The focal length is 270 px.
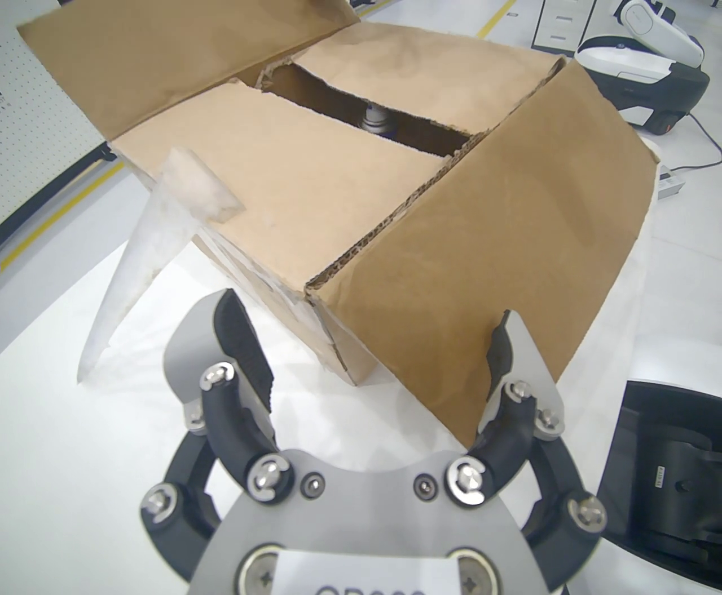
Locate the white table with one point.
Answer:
(57, 450)

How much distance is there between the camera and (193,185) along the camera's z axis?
0.452ft

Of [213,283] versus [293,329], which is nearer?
[293,329]

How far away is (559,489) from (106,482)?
0.339 metres

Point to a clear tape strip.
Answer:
(146, 248)

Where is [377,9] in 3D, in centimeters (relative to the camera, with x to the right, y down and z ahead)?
(8.4, -341.9, 298.5)

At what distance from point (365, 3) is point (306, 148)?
448.4 cm

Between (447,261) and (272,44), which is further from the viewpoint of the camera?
(272,44)

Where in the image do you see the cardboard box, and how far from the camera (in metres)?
[316,186], 0.149 metres

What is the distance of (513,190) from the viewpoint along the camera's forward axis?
0.524ft

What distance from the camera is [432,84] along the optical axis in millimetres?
237

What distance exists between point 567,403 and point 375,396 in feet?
0.527

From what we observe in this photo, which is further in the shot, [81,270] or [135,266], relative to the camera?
[81,270]

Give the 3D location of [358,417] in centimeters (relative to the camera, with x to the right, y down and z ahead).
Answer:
(-0.9, 10.4, 23.0)

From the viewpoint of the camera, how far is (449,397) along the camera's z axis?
12.8cm

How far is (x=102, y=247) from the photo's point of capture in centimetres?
127.2

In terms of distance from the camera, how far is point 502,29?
236.5 cm

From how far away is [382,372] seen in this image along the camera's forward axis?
0.816ft

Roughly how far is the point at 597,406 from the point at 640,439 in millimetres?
352

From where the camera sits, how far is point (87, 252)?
1.264 m
